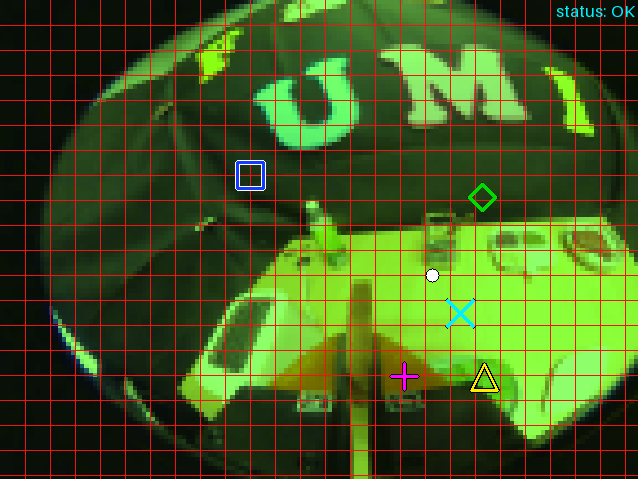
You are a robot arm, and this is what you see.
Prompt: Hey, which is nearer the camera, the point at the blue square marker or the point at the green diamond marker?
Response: point at the green diamond marker

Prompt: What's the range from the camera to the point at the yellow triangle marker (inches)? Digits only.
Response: 6.6

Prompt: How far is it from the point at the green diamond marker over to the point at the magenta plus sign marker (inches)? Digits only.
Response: 24.8

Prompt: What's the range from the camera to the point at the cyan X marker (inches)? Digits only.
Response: 12.1

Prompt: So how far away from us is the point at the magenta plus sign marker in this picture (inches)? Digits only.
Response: 3.0

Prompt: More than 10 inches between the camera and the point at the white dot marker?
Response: yes

